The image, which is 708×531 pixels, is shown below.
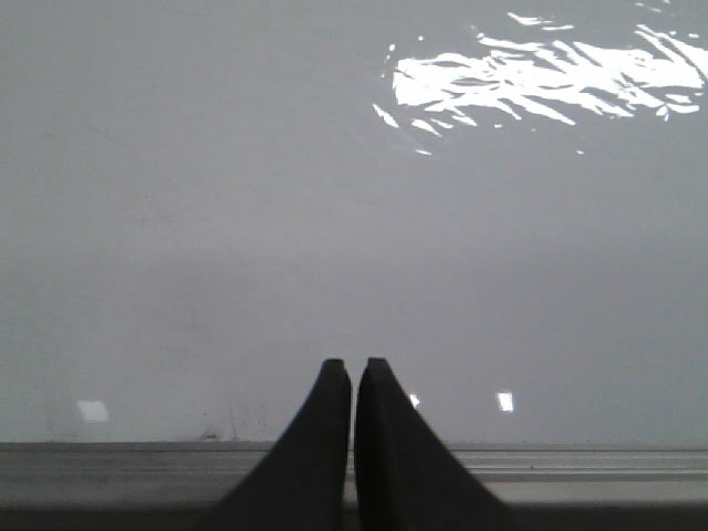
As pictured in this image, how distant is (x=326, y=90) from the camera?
20.4 cm

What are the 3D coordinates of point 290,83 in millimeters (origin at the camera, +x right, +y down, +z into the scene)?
(-24, -60, 205)

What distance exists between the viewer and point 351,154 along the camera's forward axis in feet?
0.654

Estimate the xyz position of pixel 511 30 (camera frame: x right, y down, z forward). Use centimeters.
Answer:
(5.9, -8.0, 20.6)

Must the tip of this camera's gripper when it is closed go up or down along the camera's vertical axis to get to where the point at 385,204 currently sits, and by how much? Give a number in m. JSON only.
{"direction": "up", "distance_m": 0.047}

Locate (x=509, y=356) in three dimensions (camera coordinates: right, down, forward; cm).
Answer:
(5.2, 3.8, 18.4)

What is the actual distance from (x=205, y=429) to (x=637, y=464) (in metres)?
0.138

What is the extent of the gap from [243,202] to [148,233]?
0.035 meters

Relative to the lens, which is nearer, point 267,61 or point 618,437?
point 618,437

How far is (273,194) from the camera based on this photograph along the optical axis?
198 millimetres

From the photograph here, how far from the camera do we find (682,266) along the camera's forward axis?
18.8 centimetres

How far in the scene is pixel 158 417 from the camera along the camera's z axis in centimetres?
18.4

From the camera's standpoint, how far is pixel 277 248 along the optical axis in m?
0.194

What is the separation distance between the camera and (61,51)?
0.210 metres

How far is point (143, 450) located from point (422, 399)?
9.1cm

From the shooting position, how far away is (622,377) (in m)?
0.182

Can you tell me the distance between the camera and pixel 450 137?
19.9 cm

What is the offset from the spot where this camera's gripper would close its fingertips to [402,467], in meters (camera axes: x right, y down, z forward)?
(0.007, -0.003, -0.042)

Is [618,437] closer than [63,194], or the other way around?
[618,437]

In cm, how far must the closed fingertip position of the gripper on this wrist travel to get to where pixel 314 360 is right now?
7.1

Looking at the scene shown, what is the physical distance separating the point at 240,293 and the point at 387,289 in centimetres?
5.2

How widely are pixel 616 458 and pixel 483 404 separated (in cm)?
4.3

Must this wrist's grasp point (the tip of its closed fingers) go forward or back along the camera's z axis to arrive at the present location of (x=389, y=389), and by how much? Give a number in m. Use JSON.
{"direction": "back", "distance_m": 0.019}

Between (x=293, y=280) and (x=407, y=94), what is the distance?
81 millimetres
